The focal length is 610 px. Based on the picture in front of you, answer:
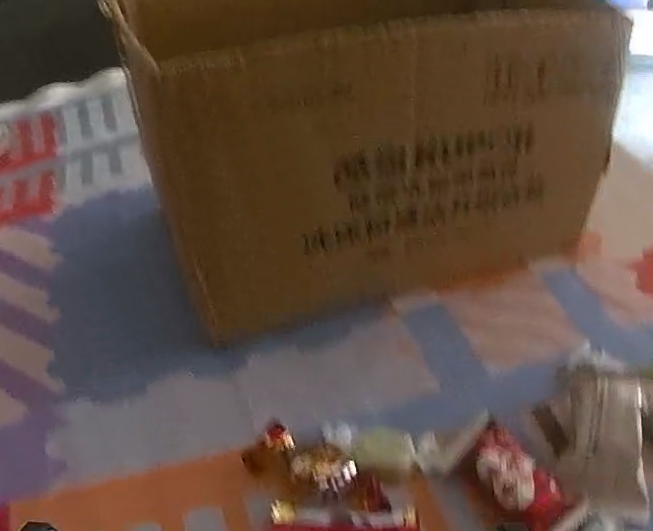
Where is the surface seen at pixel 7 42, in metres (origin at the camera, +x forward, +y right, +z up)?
(0.618, -0.366, 0.281)

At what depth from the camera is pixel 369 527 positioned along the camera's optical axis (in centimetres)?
20.2

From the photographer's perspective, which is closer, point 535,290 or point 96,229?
point 535,290

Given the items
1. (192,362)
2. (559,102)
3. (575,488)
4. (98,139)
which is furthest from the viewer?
(98,139)

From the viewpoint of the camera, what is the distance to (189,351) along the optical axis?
0.975 ft

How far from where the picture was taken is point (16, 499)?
230 mm

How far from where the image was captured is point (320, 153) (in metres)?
0.244

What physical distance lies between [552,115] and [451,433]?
157mm

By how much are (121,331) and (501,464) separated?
0.671 ft

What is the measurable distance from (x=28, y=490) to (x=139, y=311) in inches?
4.67

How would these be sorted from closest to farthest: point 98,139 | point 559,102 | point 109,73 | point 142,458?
point 142,458, point 559,102, point 98,139, point 109,73

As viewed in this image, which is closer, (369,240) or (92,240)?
(369,240)

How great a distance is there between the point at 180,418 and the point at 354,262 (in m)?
0.111

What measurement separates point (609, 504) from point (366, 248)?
6.24 inches

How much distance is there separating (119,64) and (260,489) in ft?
1.893

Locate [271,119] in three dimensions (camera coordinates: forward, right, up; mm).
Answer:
(226, -20, 56)

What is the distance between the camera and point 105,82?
60.2 cm

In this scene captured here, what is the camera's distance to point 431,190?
278mm

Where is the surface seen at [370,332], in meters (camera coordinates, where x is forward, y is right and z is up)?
(0.304, 0.022, -0.033)

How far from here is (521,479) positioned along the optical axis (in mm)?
213

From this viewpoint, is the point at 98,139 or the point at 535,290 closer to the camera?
the point at 535,290

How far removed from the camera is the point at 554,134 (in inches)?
11.11

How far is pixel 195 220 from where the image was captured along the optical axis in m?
0.242
